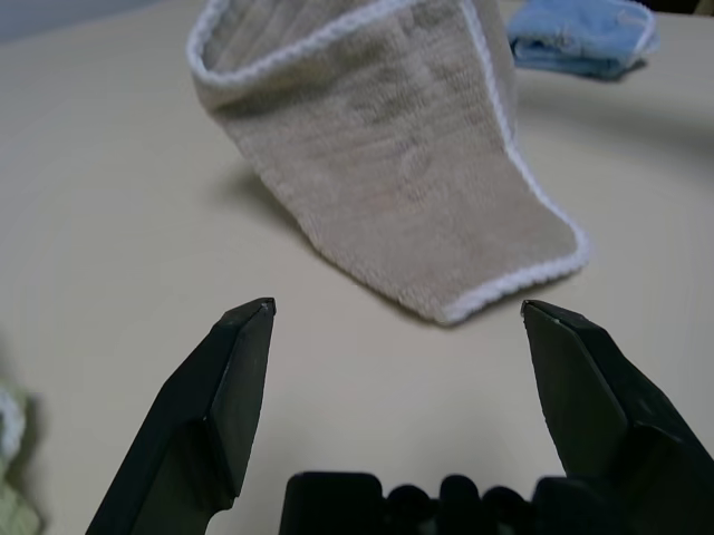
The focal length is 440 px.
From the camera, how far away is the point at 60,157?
476 mm

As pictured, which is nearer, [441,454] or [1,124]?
[441,454]

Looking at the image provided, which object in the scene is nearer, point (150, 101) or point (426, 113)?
point (426, 113)

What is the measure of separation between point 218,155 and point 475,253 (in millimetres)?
283

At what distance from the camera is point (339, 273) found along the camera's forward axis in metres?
0.290

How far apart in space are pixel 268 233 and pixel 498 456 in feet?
0.722

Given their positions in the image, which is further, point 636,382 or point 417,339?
point 417,339

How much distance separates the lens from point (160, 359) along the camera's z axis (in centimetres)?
25.6

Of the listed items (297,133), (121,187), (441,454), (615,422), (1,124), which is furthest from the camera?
(1,124)

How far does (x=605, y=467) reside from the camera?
0.079m

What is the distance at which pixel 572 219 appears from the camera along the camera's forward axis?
31.3 cm

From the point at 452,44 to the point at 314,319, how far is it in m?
0.212

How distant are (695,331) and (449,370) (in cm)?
13.5

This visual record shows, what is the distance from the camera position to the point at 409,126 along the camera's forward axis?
0.316 m

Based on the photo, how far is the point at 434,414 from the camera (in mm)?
216

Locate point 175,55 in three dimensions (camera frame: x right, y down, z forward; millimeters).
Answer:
(-297, -362, 717)

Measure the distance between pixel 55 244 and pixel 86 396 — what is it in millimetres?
173

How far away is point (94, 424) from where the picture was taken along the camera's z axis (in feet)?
0.754

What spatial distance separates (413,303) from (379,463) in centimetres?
9.6

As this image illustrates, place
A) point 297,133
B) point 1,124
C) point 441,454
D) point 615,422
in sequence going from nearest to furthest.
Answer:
point 615,422 → point 441,454 → point 297,133 → point 1,124

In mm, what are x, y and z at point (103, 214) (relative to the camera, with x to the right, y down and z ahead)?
(-220, -53, 380)

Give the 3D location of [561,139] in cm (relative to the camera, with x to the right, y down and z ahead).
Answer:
(18.7, -12.3, 39.8)

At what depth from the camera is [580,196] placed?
0.333m
